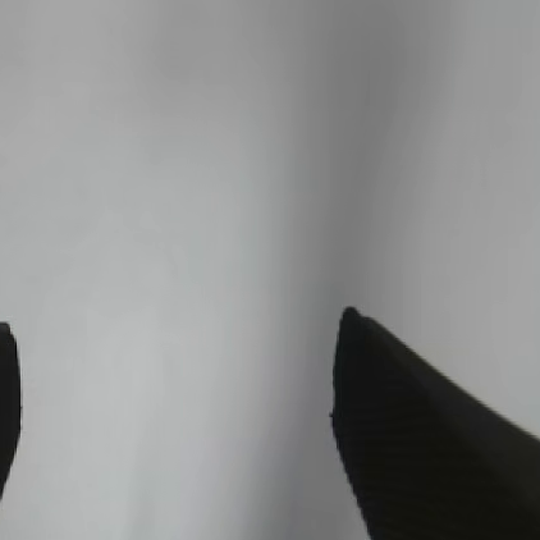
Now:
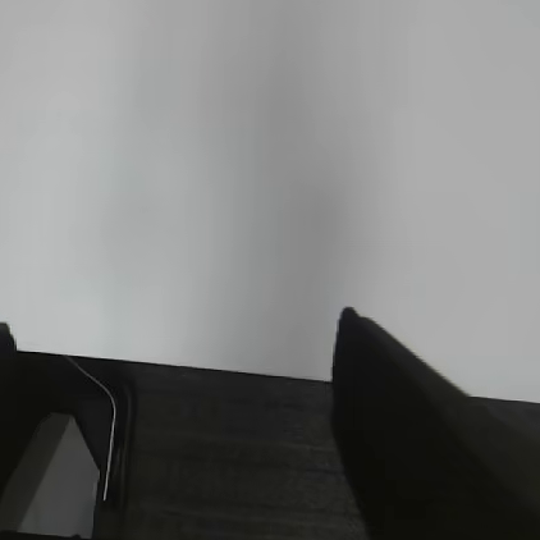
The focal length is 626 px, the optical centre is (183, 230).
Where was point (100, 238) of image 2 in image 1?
out of view
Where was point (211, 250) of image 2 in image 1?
out of view
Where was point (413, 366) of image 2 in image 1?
on the gripper
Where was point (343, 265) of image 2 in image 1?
out of view
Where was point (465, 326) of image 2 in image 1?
out of view
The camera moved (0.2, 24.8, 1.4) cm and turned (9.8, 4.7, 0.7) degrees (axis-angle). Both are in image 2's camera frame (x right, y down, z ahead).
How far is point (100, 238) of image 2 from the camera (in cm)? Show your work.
In image 1: out of view, so can't triangulate
Depth by eye ~ 31.0 cm
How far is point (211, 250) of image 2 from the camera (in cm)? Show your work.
In image 1: out of view, so can't triangulate
Depth by eye ~ 31.3 cm
